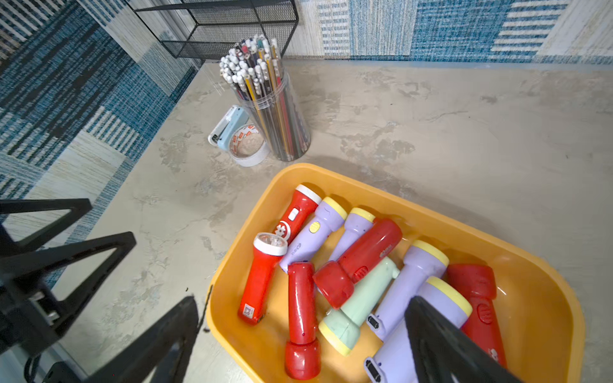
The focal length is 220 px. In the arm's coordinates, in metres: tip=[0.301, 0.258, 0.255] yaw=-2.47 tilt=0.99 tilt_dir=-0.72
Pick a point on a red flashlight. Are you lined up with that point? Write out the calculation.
Red flashlight: pixel (339, 274)
Where the gripper would land if lowered straight down: (346, 316)
Offset right in the picture ≈ -0.001 m
Offset up in the picture ≈ 0.040 m
Picture right, in the arm's axes = (cos(yaw), sin(yaw)) = (cos(-2.47), sin(-2.47)) = (-0.783, -0.622)
Picture up, in the arm's axes = (-sin(yaw), cos(yaw)) = (0.622, -0.783)
Move = offset right * picture right + offset up * picture up = -0.001 * (-0.783, -0.622) + 0.040 * (0.622, -0.783) = (0.026, -0.031) m
New position = tip + move = (0.301, 0.258) + (0.026, -0.031) = (0.327, 0.227) m
Distance to move = sqrt(0.026^2 + (-0.031)^2) = 0.040 m
Lined up (within 0.02 m)? 0.040 >= 0.02, so no
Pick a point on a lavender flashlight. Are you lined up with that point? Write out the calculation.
Lavender flashlight: pixel (426, 262)
Where the gripper would land if lowered straight down: (346, 316)
Offset right in the picture ≈ 0.102 m
Offset up in the picture ≈ 0.057 m
Picture right, in the arm's axes = (cos(yaw), sin(yaw)) = (cos(-2.47), sin(-2.47)) = (-0.783, -0.622)
Picture up, in the arm's axes = (-sin(yaw), cos(yaw)) = (0.622, -0.783)
Move = offset right * picture right + offset up * picture up = 0.102 * (-0.783, -0.622) + 0.057 * (0.622, -0.783) = (-0.044, -0.108) m
New position = tip + move = (0.301, 0.258) + (-0.044, -0.108) = (0.257, 0.150) m
Distance to move = sqrt((-0.044)^2 + (-0.108)^2) = 0.117 m
Lined up (within 0.02 m)? 0.117 >= 0.02, so no
